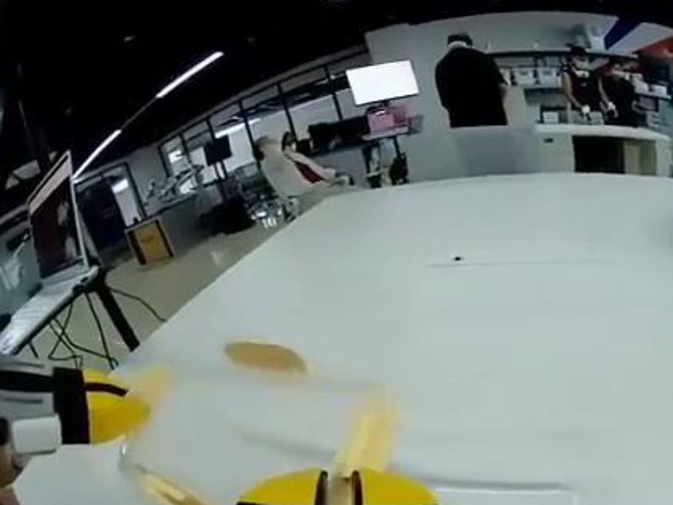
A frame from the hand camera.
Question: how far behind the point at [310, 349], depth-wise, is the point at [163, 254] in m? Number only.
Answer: 3.52

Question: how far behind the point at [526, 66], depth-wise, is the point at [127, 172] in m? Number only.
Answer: 1.25

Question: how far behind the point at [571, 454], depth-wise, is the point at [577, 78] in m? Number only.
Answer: 2.64

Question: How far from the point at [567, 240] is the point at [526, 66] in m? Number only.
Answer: 4.45

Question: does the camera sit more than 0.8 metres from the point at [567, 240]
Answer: No

